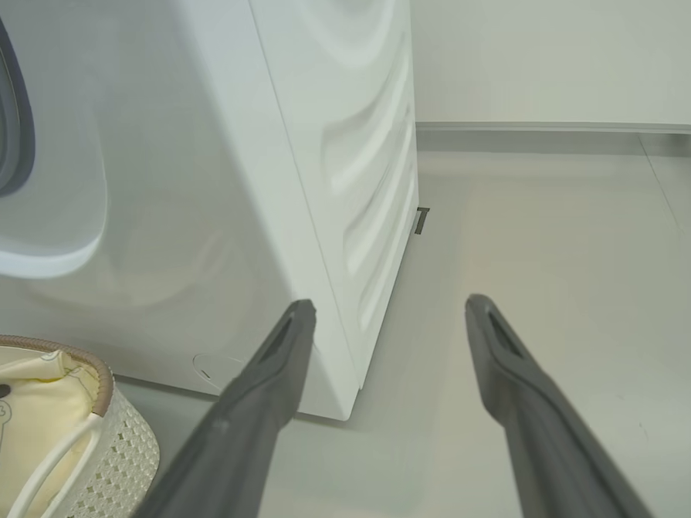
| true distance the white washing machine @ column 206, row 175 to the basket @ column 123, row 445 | 30.3 cm. |
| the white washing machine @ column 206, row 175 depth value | 21.7 cm. |
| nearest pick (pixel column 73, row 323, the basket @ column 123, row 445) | The basket @ column 123, row 445. |
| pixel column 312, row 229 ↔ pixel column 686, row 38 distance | 72.9 cm. |
